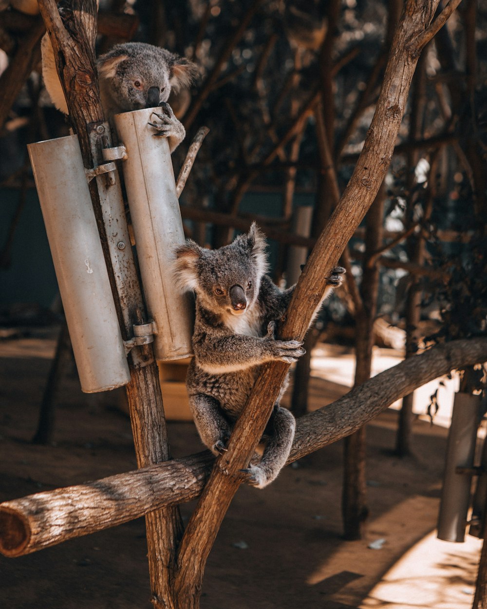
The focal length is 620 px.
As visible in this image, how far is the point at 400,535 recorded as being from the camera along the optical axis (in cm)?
385

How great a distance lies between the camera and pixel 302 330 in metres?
1.81

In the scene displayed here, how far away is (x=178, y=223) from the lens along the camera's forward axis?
2.00 metres

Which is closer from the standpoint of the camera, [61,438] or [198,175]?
[61,438]

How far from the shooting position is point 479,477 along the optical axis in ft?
10.0

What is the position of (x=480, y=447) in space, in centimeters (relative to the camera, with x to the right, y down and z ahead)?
(205, 124, 537)

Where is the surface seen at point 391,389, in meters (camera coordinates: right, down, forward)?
(0.61, 0.35, 2.54)

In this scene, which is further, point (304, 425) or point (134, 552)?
point (134, 552)

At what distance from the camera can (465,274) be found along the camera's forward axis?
3361 millimetres

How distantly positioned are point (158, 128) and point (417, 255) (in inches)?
152

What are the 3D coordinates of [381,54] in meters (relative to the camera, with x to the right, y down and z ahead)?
(1.07, -1.94, 4.82)

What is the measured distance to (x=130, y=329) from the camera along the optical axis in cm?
195

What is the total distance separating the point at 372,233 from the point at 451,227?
540 mm

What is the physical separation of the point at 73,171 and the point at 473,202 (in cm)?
254

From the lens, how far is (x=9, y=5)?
3.02m

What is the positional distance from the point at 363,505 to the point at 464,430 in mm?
1013

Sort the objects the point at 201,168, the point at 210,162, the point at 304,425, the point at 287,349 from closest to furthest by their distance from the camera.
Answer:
1. the point at 287,349
2. the point at 304,425
3. the point at 210,162
4. the point at 201,168

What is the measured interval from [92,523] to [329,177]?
287 centimetres

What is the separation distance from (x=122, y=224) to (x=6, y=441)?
3.08 metres

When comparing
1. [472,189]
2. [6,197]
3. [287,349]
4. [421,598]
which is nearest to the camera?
[287,349]

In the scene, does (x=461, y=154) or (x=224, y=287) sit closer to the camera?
(x=224, y=287)

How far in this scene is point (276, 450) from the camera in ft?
6.91

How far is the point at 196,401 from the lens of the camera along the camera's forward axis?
227 centimetres
